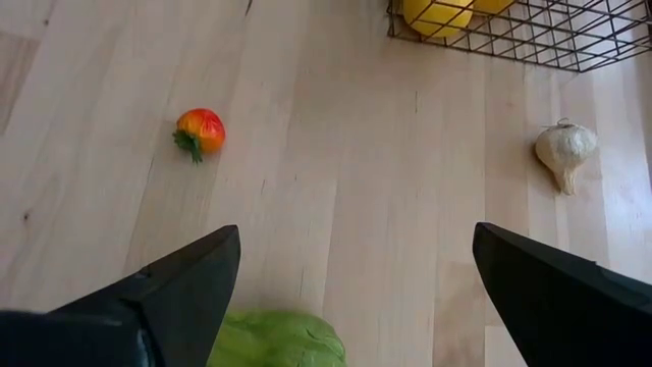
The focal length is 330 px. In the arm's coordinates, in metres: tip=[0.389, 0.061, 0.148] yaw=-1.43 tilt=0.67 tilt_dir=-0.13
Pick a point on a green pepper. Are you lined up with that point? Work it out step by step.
Green pepper: pixel (270, 342)
Spot straight below the gripper: (296, 263)
Offset right in the picture ≈ -0.021 m
Offset up in the picture ≈ -0.048 m
Picture right, in the arm's axes = (cos(yaw), sin(yaw)) = (cos(-1.43), sin(-1.43)) = (0.140, -0.990)
Picture up, in the arm's axes = (-sin(yaw), cos(yaw)) = (0.990, 0.140)
Move = offset right * picture right + offset up * picture up = -0.021 * (0.140, -0.990) + (-0.048) * (0.990, 0.140) = (-0.050, 0.014) m
New position = tip + move = (0.389, 0.061) + (-0.050, 0.014) = (0.339, 0.075) m
Distance to move = sqrt((-0.050)^2 + 0.014^2) = 0.052 m
Lined up (within 0.02 m)? 0.052 >= 0.02, so no
